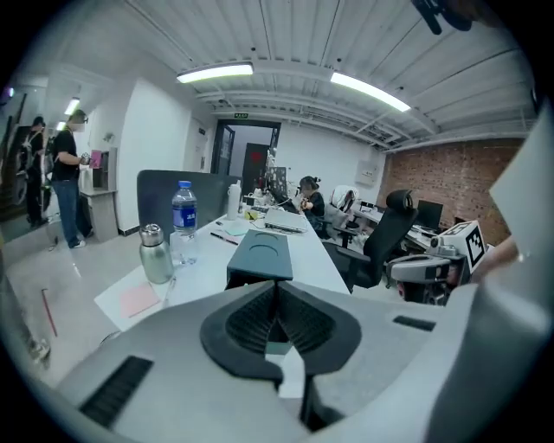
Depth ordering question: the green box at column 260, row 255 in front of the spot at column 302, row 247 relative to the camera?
yes
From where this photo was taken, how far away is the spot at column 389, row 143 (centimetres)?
about 271.3 cm
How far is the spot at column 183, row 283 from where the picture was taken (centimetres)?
about 26.3 cm
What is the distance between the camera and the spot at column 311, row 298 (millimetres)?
about 77 mm
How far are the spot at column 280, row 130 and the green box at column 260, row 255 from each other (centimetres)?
about 391.7 cm
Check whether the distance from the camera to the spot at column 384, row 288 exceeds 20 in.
yes
